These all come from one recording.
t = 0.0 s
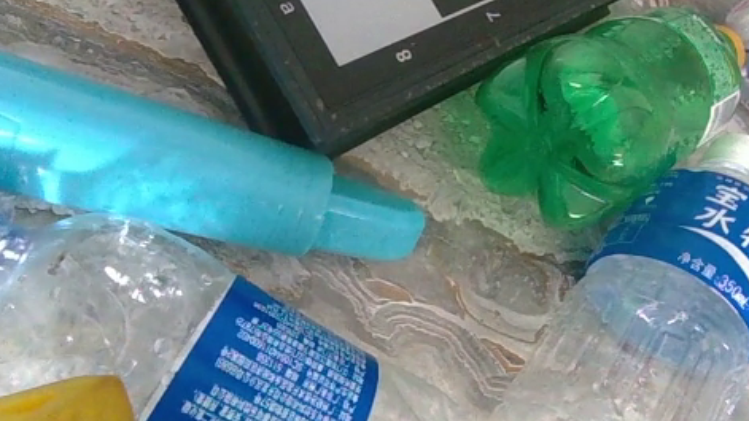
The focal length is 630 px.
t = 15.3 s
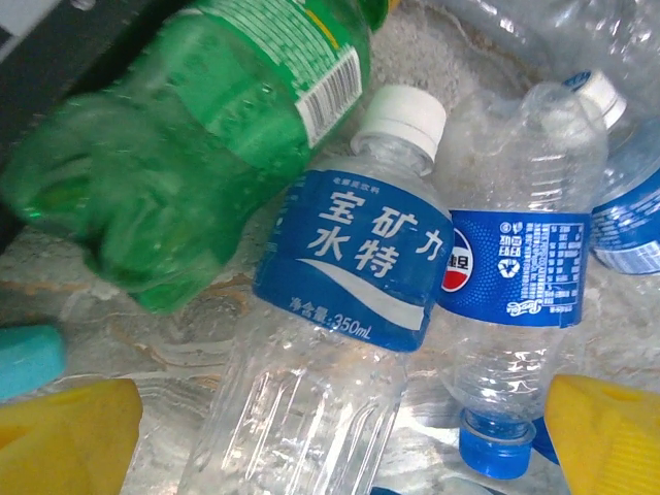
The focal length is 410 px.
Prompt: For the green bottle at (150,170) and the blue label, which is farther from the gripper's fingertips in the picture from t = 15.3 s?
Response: the green bottle

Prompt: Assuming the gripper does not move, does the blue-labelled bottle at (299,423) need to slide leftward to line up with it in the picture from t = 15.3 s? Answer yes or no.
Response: no

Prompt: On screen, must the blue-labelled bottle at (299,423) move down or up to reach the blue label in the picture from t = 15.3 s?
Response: up

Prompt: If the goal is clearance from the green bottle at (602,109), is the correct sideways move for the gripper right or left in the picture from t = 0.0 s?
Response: left

